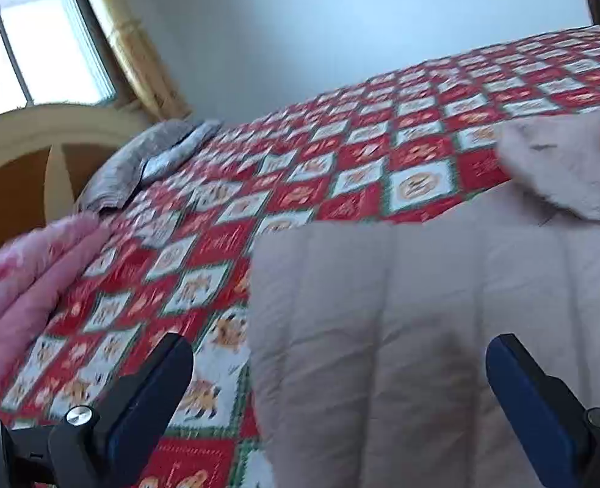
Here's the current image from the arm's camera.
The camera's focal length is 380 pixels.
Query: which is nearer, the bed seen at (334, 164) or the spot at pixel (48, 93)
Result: bed seen at (334, 164)
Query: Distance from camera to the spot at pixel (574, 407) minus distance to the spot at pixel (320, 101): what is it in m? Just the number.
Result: -1.150
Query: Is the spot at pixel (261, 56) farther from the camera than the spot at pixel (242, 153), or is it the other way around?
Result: spot at pixel (261, 56)
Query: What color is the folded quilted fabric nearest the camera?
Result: It is a pale pinkish beige.
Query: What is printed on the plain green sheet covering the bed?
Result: The sheet isn't plain green; it has a red and white checked pattern with little pictures in the squares.
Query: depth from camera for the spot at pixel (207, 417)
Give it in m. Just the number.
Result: 0.272
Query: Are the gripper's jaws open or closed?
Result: The gripper is open, with a wide gap between its two jaws.
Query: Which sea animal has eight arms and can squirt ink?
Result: An octopus.
